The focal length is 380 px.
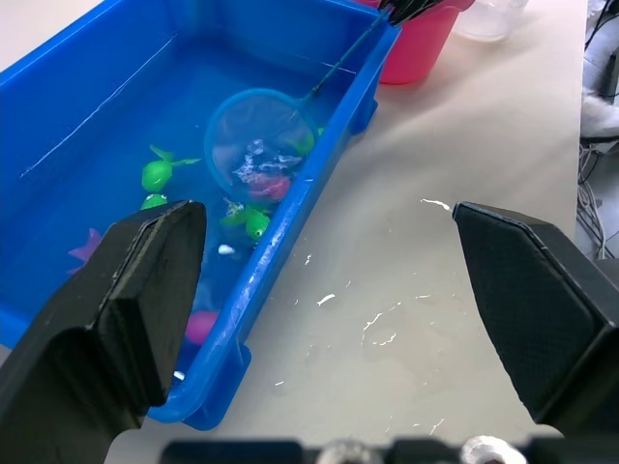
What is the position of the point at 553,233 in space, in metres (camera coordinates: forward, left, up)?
(0.070, -0.046, -0.001)

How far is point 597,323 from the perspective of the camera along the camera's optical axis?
55 mm

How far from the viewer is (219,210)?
25.8 cm

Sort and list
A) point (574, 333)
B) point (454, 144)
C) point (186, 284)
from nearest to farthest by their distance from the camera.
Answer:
point (574, 333) → point (186, 284) → point (454, 144)

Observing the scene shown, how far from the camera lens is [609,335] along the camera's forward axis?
2.11 inches

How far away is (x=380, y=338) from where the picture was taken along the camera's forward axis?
244 millimetres

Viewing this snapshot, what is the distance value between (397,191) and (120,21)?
0.243m

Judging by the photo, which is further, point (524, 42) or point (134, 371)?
point (524, 42)

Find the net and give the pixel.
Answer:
[256,158]

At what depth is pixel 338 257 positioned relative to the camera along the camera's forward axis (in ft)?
0.900

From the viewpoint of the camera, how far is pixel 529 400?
0.069 m

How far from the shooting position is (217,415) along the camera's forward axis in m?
0.196

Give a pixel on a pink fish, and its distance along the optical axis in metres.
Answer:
[272, 187], 0.255 metres

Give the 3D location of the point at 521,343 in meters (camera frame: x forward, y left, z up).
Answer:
(0.071, -0.041, -0.021)

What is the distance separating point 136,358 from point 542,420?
0.234ft

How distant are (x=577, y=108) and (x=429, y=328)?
31.0 centimetres

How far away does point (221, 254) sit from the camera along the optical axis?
248 millimetres

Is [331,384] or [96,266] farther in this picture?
[331,384]
